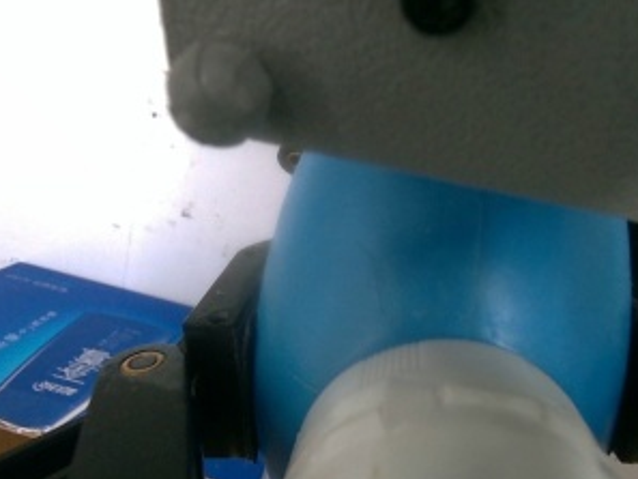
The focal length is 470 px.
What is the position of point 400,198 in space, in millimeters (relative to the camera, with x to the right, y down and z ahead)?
(12, -6, 70)

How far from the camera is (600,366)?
0.227ft

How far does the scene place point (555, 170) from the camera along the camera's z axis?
47 mm

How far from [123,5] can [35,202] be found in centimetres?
16.8

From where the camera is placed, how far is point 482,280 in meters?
0.066

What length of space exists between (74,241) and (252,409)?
36.4 centimetres

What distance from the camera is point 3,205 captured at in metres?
0.394

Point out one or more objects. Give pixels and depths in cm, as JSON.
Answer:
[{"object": "bottle", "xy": [439, 263], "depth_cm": 6.7}, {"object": "white cap", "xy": [450, 434], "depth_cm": 4.9}]

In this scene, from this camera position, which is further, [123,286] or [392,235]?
[123,286]

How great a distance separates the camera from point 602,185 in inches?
1.81

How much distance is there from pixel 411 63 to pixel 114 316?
35.9 cm

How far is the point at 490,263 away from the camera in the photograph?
66 mm

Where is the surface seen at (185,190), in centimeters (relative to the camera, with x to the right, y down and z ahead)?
(-10.0, -3.8, 36.9)

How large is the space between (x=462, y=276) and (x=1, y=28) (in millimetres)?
408

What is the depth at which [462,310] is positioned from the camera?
6.5cm

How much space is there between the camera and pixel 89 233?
0.391m

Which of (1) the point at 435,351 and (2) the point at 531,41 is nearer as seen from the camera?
(2) the point at 531,41

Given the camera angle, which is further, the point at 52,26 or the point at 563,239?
the point at 52,26
